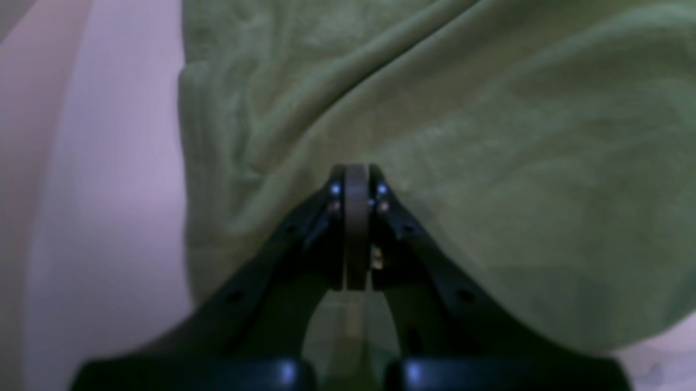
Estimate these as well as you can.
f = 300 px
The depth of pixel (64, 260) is 17.2 centimetres.
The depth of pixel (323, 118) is 14.6 centimetres.
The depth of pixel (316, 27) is 15.1 centimetres.
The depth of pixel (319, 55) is 15.0 centimetres.
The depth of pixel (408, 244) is 7.9 centimetres.
